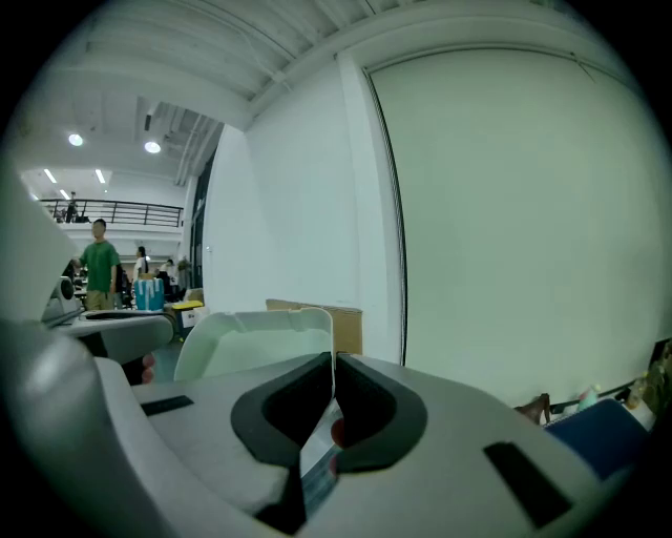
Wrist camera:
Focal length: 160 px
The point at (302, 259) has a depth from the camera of 747 mm.
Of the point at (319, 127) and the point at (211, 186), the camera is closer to the point at (319, 127).
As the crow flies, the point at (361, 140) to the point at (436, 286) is 687 mm.
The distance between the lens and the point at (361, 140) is 548 mm.
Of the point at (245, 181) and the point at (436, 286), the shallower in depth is the point at (436, 286).
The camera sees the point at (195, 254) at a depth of 3631 mm.
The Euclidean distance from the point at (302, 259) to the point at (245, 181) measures 1054 mm.
